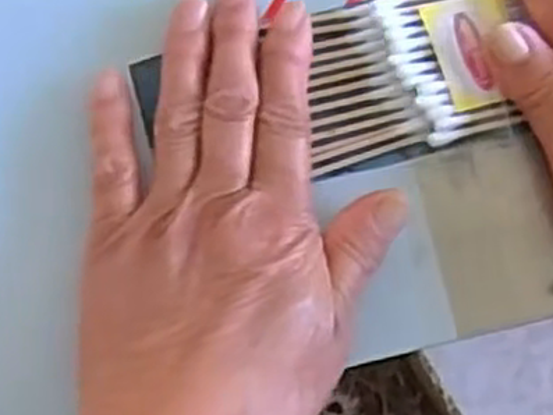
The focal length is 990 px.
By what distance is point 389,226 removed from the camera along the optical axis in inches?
13.15

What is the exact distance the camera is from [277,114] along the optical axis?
34.0 cm

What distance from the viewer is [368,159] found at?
0.36 metres

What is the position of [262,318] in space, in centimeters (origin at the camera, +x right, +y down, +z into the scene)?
(-0.4, 3.4, 30.8)

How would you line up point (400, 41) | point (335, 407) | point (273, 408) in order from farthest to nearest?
point (335, 407) > point (400, 41) > point (273, 408)

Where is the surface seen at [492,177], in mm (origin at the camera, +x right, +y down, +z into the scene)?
(76, -11, 356)

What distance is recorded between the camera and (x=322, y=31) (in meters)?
0.36

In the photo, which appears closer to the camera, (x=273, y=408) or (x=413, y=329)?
(x=273, y=408)

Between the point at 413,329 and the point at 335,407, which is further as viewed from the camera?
the point at 335,407

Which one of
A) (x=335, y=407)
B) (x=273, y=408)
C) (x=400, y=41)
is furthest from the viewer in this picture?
(x=335, y=407)

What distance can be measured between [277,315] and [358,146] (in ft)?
0.25

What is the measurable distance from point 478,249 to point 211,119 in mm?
106

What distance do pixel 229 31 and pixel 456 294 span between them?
12.3 centimetres

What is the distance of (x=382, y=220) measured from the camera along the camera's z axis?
333 mm

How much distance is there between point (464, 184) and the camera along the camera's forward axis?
1.166 ft

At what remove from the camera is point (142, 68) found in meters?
0.36

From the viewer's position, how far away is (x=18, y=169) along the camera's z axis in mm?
355

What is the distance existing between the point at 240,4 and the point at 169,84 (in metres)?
0.04

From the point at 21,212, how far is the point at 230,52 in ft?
0.31

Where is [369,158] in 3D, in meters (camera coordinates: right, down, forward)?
(0.033, -0.018, 0.357)

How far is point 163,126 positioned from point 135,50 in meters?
0.04

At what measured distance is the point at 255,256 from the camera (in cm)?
31.8
